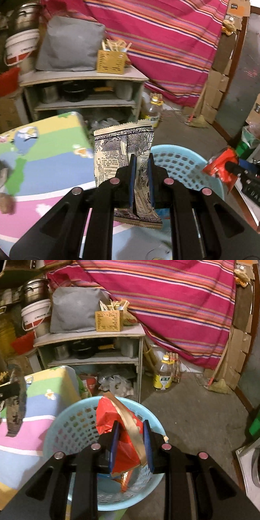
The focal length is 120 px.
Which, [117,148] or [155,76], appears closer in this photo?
[117,148]

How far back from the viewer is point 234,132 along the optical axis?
3.643ft

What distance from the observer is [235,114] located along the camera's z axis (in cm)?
107.4

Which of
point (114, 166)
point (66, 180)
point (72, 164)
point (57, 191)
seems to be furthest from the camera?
point (72, 164)

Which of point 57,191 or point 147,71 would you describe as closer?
point 57,191

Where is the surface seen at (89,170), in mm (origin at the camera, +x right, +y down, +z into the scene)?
(-91, 91, 258)

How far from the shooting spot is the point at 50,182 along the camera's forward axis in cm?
21.5

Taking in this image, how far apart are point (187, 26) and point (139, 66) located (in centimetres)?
64.2

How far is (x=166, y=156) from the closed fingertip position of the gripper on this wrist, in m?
0.236

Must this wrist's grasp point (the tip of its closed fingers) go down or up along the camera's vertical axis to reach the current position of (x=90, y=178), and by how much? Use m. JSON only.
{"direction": "down", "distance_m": 0.073}

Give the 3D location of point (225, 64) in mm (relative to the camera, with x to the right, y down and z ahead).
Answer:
(1162, -817, 1023)

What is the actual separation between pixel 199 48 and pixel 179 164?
1247 mm

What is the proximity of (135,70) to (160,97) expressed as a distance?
474 mm

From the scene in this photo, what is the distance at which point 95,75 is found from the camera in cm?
59.6

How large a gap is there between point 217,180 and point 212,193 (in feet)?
0.923

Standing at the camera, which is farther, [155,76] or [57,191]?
[155,76]

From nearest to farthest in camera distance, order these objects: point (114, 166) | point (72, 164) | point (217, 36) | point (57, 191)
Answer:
1. point (114, 166)
2. point (57, 191)
3. point (72, 164)
4. point (217, 36)

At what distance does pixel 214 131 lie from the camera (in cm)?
136.5

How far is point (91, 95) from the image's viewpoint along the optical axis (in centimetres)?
80.6

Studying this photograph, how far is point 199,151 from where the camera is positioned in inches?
41.80

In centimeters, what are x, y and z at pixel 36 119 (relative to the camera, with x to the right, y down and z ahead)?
(-63.3, -6.4, 65.5)

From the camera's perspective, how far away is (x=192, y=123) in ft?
4.486

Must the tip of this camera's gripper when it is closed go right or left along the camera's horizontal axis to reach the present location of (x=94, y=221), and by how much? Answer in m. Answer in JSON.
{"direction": "left", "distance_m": 0.029}

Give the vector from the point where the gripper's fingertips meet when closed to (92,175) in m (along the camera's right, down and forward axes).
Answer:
(-0.096, 0.066, 0.120)

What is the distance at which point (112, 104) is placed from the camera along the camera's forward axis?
783mm

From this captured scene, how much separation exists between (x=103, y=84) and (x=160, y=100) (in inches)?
20.61

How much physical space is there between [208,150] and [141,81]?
0.984m
